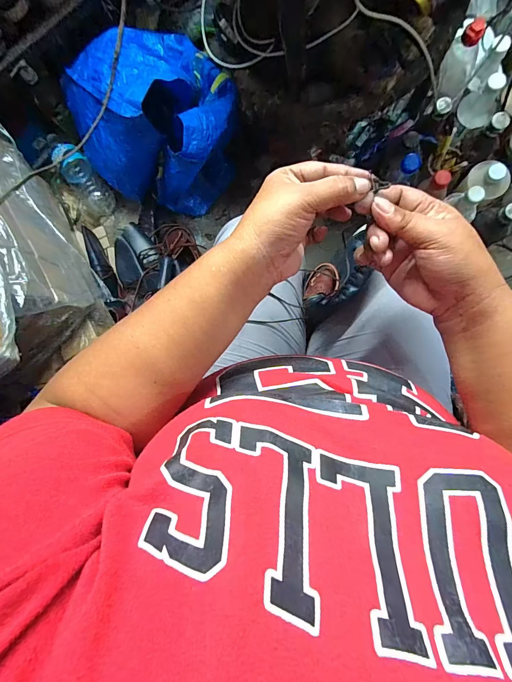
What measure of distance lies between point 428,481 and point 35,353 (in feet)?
2.15

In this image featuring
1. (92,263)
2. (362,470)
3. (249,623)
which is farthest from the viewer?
(92,263)

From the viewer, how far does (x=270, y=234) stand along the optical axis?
0.810ft

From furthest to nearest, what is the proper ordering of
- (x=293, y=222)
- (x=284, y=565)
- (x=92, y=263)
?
(x=92, y=263)
(x=293, y=222)
(x=284, y=565)

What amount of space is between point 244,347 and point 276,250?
16.9 cm

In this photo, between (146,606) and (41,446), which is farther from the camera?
(41,446)

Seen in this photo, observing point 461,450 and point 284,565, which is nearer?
point 284,565

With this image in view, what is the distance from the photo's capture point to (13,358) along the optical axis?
46.3 cm

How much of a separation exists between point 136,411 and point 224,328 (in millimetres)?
93

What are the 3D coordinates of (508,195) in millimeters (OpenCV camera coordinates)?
(488, -282, 641)

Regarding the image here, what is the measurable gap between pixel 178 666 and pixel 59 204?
103.3 cm

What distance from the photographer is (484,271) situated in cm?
25.4

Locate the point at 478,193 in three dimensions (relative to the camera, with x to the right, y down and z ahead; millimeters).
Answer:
(394, -262, 587)

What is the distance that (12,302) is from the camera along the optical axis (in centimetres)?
47.6

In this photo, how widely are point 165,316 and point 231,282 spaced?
5.7 cm

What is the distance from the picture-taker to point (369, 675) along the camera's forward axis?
11.6cm

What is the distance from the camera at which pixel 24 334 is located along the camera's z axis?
1.885ft

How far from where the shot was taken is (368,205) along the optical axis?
26.8 centimetres

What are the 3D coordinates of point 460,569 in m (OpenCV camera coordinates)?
(0.095, 0.106, 0.153)

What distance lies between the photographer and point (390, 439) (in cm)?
19.9

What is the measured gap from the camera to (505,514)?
0.17 meters

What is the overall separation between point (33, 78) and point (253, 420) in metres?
0.99
